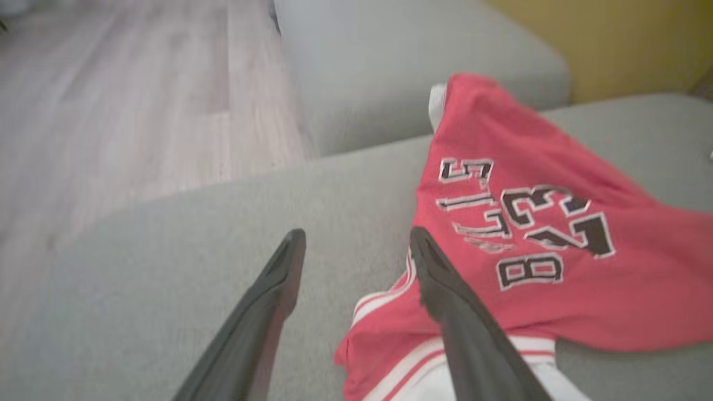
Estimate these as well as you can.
[request] Give the pixel coordinates of the garment.
[reply] x=529, y=223
[request] Is the spot at x=162, y=282 more remote from the camera than the spot at x=316, y=114? Return a boolean.
[reply] False
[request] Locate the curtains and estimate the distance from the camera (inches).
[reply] I'd need a view that shows the curtains, and this one doesn't.
[request] I'm trying to tell which is farther from the camera, the spot at x=554, y=155 or the spot at x=55, y=108.
[reply] The spot at x=55, y=108
